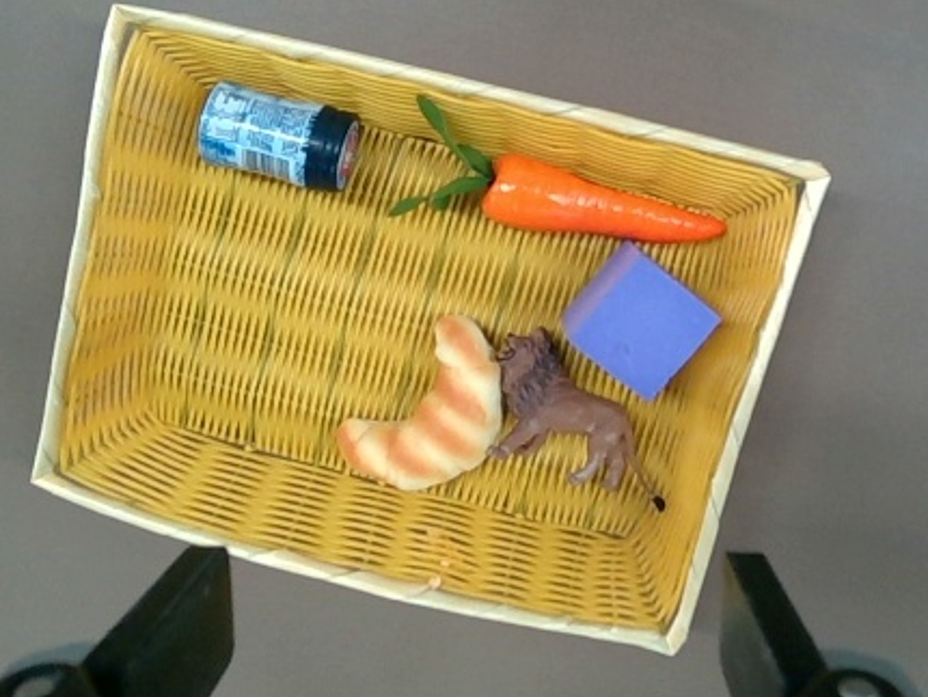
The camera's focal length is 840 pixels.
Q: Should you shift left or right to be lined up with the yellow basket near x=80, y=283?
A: left
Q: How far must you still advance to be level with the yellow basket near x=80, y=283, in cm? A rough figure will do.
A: 30 centimetres
